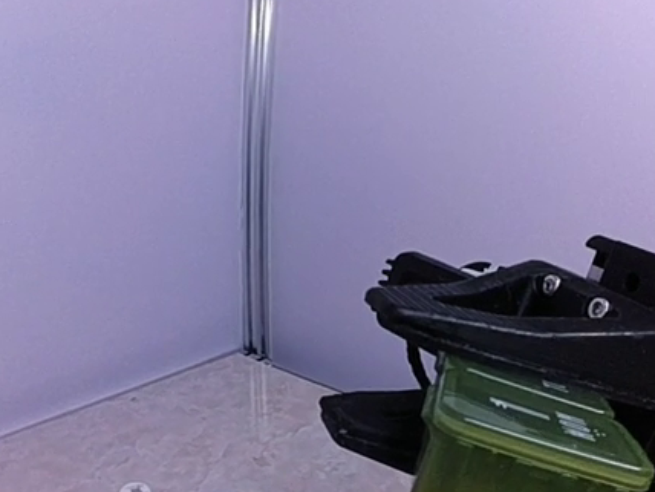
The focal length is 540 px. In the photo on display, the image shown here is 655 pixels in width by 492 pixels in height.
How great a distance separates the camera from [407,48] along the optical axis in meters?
0.638

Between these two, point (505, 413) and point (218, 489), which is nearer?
point (505, 413)

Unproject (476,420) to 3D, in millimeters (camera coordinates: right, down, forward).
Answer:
(23, 27, 80)

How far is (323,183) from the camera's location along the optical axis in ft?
2.462

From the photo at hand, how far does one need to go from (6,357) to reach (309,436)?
0.368 m

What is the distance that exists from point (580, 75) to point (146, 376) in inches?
26.23

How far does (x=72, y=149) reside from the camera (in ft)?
1.938

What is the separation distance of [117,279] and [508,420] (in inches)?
25.81

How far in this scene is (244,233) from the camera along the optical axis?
0.828m

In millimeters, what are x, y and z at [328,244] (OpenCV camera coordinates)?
(1, -2, 760)

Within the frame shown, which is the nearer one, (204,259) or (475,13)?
(475,13)

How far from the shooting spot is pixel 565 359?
0.111 metres

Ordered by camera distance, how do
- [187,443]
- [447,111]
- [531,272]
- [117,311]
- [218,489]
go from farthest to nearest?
1. [117,311]
2. [447,111]
3. [187,443]
4. [218,489]
5. [531,272]

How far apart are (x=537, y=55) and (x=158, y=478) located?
23.08 inches

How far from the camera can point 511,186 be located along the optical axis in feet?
1.895

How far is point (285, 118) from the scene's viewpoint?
781 millimetres

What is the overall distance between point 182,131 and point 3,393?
40.8 centimetres

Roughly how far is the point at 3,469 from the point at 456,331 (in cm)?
54.3

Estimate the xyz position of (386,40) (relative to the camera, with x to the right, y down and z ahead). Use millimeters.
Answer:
(70, -263, 656)

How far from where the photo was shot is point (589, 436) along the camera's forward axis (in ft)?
0.272

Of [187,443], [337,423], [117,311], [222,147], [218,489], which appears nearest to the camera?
[337,423]

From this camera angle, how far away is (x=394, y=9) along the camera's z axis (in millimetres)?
644
